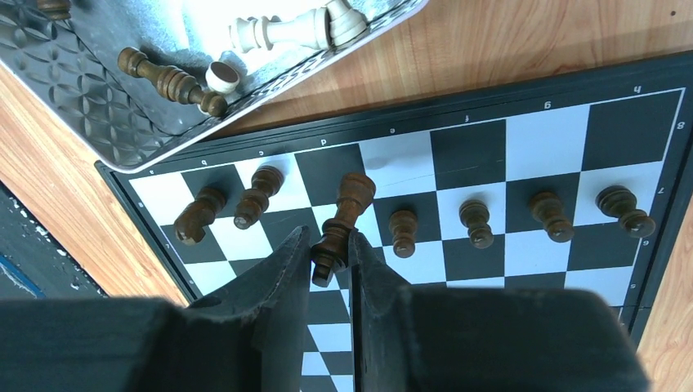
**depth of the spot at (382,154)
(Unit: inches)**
approximately 7.2 inches

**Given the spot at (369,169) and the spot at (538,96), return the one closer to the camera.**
the spot at (538,96)

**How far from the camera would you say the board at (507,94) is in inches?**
approximately 6.2 inches

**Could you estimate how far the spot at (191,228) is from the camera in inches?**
approximately 7.1 inches

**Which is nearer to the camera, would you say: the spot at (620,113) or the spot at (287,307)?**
the spot at (287,307)

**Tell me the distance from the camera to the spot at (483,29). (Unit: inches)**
approximately 6.4 inches

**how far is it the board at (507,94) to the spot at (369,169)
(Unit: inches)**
approximately 2.9 inches

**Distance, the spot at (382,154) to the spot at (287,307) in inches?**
approximately 4.4 inches

